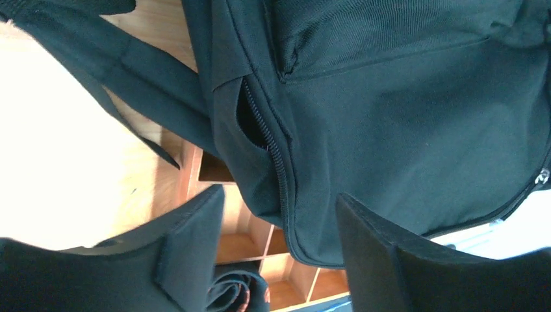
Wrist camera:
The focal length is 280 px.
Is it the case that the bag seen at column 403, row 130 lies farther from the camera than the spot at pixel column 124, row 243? yes
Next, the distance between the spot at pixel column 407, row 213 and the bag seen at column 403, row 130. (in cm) Close to 7.4 cm.
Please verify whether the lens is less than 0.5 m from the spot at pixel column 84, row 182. yes
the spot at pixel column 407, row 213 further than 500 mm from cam no
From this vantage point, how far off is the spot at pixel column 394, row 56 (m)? 0.209 m or so.
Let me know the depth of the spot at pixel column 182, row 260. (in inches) About 3.3 in.
